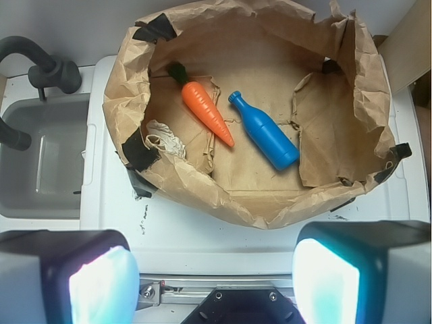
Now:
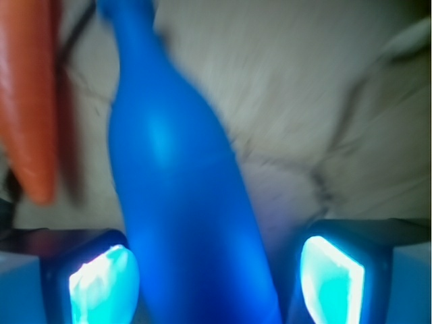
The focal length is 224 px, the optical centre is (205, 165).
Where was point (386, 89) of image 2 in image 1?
[299, 98]
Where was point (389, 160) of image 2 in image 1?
[306, 113]
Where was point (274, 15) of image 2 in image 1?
[266, 89]
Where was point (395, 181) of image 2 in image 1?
[310, 118]
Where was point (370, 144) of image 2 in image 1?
[300, 111]
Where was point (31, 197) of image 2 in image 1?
[229, 144]
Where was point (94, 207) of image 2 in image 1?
[237, 149]
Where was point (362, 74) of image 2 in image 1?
[292, 96]
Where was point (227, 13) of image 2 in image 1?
[254, 92]
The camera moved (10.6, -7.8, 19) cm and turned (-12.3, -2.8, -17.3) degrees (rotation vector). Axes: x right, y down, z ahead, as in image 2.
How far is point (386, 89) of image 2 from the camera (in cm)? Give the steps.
In image 1: (299, 98)
Lens distortion: too large to triangulate
Depth by eye ≈ 6.5 cm
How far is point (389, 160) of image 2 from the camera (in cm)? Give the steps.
In image 1: (306, 113)
Lens distortion: too large to triangulate
Depth by eye ≈ 6.7 cm
